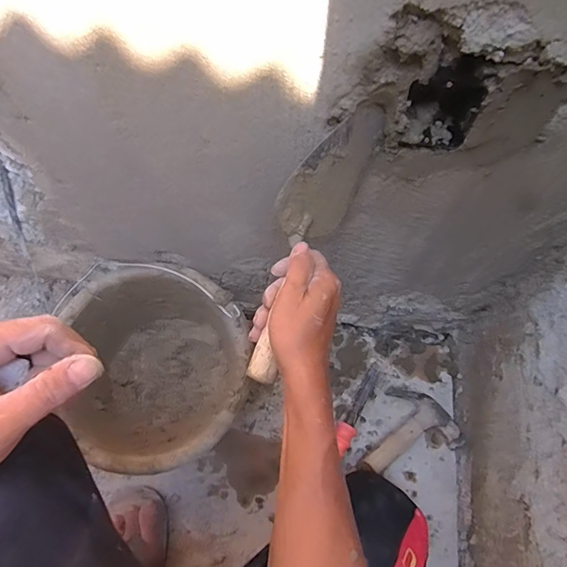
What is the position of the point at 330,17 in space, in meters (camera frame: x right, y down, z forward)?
(0.036, -0.204, 0.335)

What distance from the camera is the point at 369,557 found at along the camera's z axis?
0.472 meters

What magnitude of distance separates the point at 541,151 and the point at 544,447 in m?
0.333

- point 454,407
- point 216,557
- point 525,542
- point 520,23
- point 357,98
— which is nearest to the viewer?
point 520,23

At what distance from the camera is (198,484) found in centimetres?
65.0

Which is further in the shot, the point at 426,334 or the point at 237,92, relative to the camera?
the point at 426,334

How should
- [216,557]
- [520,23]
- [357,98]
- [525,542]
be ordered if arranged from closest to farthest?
[520,23] < [357,98] < [525,542] < [216,557]

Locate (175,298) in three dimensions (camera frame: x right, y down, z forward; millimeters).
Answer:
(-158, 23, 641)

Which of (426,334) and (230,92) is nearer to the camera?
(230,92)

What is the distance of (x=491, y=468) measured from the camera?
0.600 metres

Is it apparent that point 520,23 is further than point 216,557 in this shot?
No

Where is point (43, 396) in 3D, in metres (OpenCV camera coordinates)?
(-0.135, 0.064, 0.246)

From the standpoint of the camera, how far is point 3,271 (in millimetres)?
768

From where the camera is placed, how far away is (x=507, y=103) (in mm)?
381

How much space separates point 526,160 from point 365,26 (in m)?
0.211

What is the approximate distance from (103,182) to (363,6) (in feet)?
1.168

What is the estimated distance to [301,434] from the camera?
1.224 ft

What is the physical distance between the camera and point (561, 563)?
1.498 ft

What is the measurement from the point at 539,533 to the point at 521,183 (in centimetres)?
38.3

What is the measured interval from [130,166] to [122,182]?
0.115ft

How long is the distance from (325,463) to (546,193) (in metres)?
0.354

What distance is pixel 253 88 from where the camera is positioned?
1.287 ft

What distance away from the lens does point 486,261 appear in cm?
57.6
